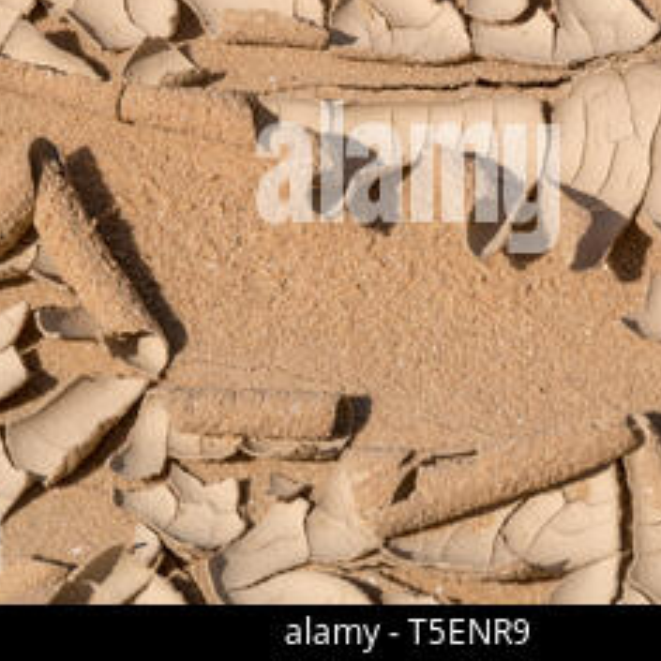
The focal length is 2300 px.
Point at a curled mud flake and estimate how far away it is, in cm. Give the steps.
Pixel: (451, 485)
Edge pixels: (307, 524), (634, 440)
Size in the image = √((634 - 307)² + (524 - 440)²) = 338 px
Physical size ≈ 9.4 cm
Depth = focal length · physical size / size in the image = 2300 · 9.4 / 338 = 64.0 cm
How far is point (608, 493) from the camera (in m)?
0.643
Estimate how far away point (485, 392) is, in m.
0.656
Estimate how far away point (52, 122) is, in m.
0.677
